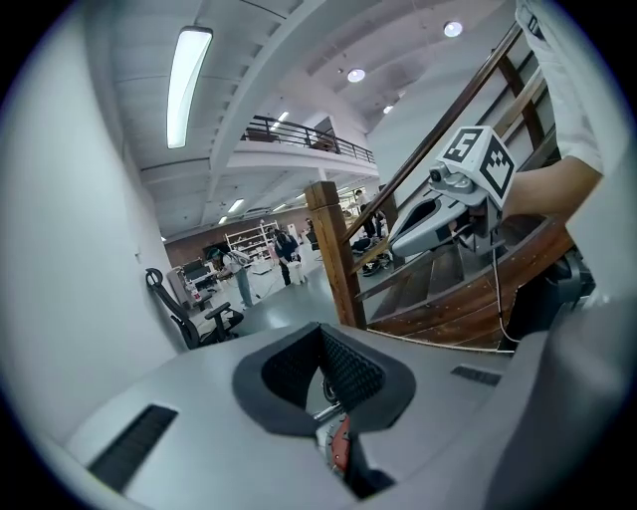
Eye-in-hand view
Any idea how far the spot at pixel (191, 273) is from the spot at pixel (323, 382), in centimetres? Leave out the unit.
503.9
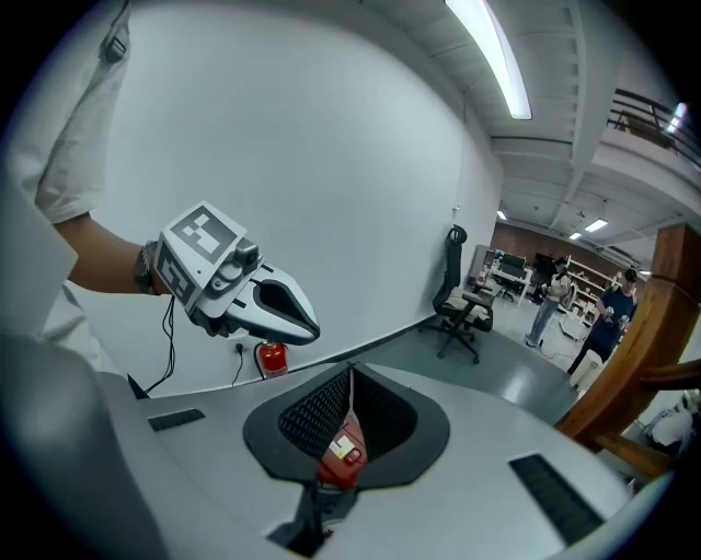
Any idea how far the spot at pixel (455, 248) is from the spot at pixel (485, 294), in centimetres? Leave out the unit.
96.5
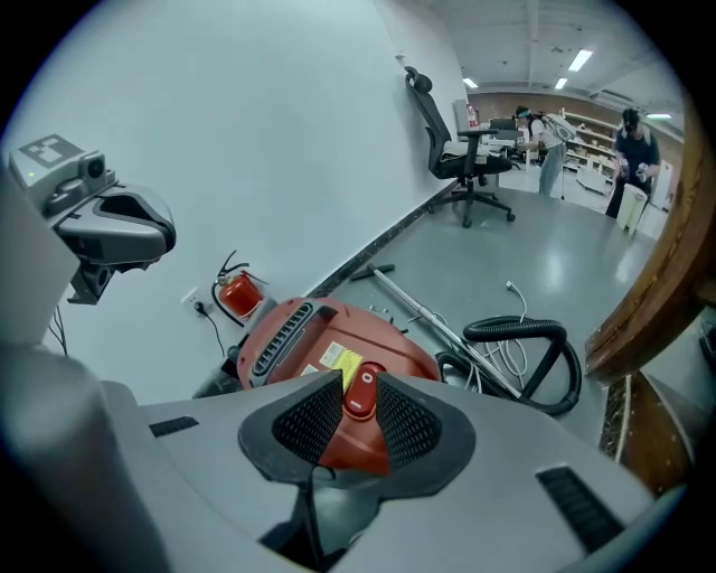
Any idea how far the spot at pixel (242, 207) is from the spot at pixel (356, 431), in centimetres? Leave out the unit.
72.9
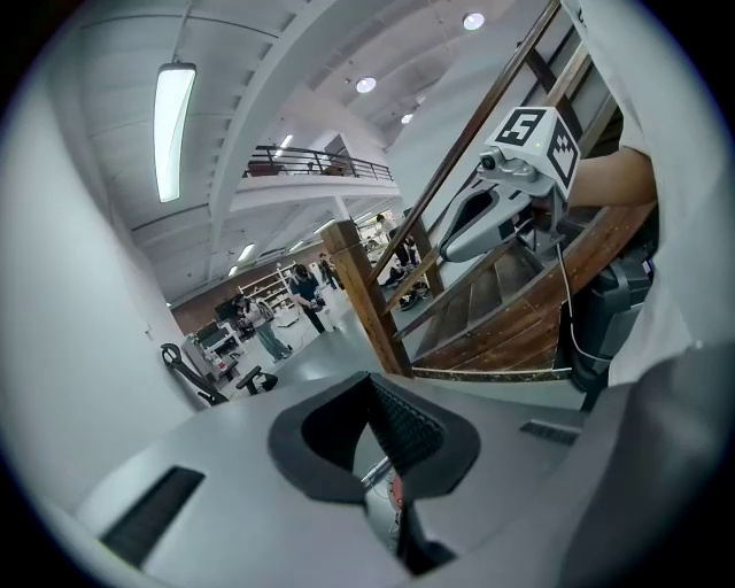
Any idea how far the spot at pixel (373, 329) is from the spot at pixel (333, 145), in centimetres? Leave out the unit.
685.2
